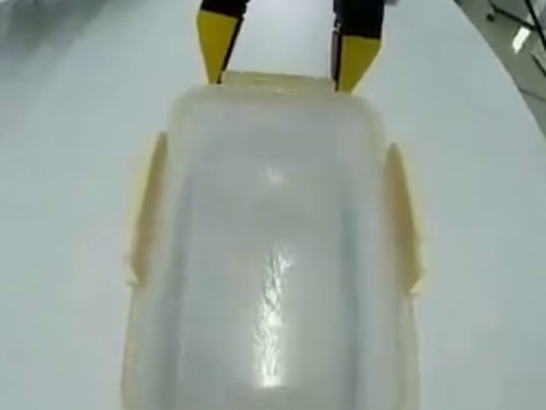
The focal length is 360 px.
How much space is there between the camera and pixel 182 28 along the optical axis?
349mm

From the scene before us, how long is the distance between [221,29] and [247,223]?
106 millimetres

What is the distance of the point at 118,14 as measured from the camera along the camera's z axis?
376 millimetres

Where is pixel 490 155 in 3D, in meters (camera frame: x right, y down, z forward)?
(0.192, -0.054, 0.279)

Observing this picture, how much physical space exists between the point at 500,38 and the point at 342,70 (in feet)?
9.36

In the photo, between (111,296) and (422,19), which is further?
(422,19)

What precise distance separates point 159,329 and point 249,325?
46 mm

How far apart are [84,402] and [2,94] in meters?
0.34

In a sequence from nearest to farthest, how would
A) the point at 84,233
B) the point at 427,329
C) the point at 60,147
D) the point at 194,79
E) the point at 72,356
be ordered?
1. the point at 72,356
2. the point at 427,329
3. the point at 84,233
4. the point at 60,147
5. the point at 194,79

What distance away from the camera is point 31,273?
0.20 meters

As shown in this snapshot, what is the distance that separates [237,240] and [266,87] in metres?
0.08

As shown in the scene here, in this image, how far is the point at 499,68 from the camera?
1.229ft

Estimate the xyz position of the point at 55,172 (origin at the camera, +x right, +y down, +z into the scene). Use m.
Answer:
(-0.164, -0.033, 0.239)

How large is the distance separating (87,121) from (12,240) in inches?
4.50

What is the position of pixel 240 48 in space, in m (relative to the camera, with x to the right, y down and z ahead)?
(-0.030, -0.154, 0.327)

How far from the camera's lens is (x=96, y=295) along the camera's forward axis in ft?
0.63

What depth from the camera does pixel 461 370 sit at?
0.18 metres

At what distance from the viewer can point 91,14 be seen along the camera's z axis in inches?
15.07

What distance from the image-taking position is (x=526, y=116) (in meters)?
0.33

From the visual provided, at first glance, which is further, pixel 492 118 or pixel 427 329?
pixel 492 118

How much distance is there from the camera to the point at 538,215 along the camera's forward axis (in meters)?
0.25

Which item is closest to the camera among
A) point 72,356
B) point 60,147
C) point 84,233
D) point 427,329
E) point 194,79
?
point 72,356

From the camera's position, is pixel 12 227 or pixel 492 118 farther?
pixel 492 118
